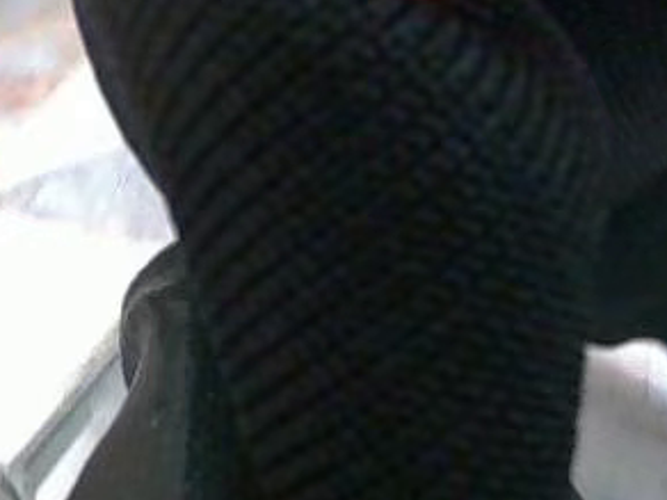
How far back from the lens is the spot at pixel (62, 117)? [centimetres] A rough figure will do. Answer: About 96 centimetres from the camera.
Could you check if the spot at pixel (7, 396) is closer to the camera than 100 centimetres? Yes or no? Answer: yes
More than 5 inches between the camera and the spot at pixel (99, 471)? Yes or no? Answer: no
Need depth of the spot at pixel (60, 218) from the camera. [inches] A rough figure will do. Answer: That's 36 inches.
